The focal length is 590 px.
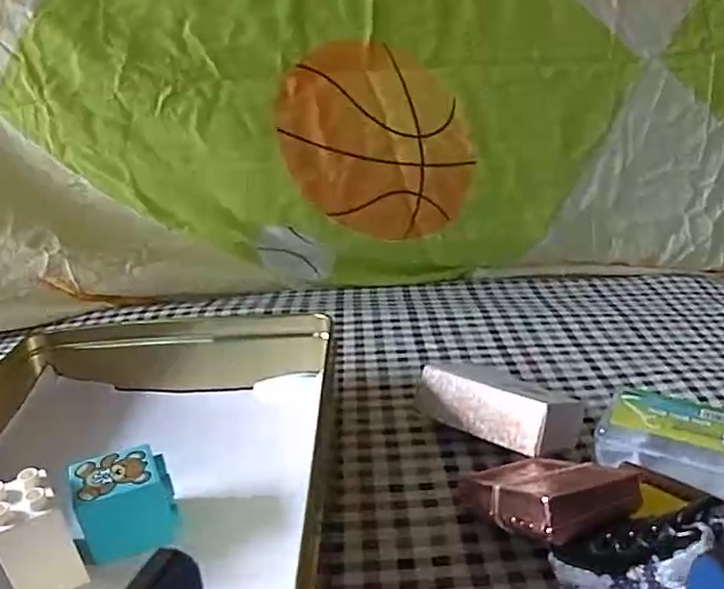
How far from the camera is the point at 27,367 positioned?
317 mm

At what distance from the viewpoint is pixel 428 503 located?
0.243 meters

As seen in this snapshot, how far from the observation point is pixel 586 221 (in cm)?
48.5

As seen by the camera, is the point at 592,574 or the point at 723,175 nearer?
the point at 592,574

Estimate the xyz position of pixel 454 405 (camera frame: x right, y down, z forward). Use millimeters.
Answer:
(45, 54, 281)

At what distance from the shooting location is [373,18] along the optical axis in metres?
0.405

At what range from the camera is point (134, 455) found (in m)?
0.225

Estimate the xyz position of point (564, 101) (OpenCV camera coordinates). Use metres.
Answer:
(0.159, -0.163, 0.444)

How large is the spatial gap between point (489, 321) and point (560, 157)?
0.155 m

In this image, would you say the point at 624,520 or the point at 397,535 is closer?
the point at 624,520

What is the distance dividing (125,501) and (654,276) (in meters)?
0.492

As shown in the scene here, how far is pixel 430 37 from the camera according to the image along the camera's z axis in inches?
16.35

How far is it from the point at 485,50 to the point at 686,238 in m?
0.262

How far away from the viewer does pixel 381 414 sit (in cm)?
31.7

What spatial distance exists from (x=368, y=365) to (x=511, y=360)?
0.093 metres

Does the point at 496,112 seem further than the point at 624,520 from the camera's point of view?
Yes

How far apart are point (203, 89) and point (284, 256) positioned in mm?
152

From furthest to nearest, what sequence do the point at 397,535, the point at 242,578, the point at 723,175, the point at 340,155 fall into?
the point at 723,175, the point at 340,155, the point at 397,535, the point at 242,578

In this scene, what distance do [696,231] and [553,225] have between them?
15.6 cm

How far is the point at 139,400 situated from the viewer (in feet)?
1.078

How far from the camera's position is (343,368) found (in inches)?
14.73

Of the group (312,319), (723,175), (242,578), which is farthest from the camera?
(723,175)

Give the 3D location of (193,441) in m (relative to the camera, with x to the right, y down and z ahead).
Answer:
(-0.089, 0.073, 0.290)
